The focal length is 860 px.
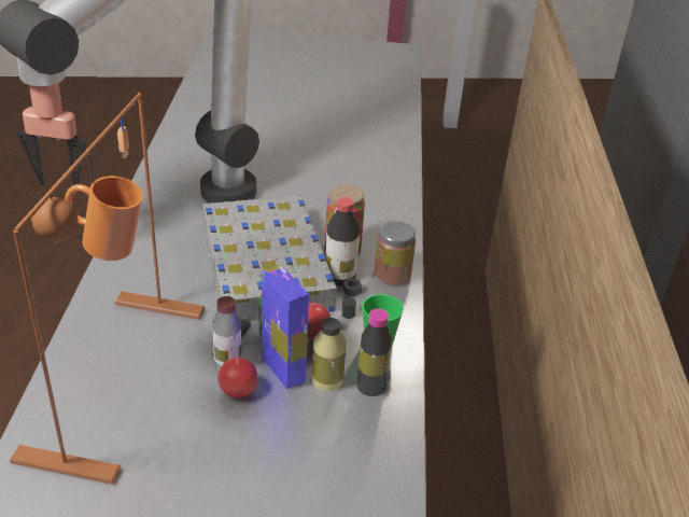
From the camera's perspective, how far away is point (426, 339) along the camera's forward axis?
279.7 cm

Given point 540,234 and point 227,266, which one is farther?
point 540,234

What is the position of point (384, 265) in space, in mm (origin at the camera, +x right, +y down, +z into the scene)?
(77, 13, 1626)

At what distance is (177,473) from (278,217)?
61.5 centimetres

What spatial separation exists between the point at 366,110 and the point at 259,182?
452 millimetres

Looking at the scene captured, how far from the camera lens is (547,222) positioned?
2123mm

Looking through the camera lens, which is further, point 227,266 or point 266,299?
point 227,266

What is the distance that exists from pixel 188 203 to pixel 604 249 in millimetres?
860

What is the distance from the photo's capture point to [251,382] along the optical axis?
1.370m

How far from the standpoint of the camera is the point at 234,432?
52.61 inches

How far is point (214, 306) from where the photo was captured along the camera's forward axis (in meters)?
1.575

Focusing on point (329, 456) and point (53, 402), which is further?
point (329, 456)

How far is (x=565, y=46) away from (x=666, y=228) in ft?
2.241

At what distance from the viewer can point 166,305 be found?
1.551 metres

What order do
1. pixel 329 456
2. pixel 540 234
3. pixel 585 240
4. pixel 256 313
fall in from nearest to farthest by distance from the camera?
pixel 329 456, pixel 256 313, pixel 585 240, pixel 540 234

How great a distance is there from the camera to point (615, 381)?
1470 mm

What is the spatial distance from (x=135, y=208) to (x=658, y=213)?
69.14 inches

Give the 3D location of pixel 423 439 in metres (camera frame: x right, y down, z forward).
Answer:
(0.124, 0.285, 1.346)

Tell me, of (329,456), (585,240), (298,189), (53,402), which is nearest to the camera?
(53,402)

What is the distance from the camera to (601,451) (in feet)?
4.974

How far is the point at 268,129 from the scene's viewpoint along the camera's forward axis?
2122 millimetres

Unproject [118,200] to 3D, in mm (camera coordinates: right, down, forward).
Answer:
(-328, -84, 1247)

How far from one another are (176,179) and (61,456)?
2.672 ft
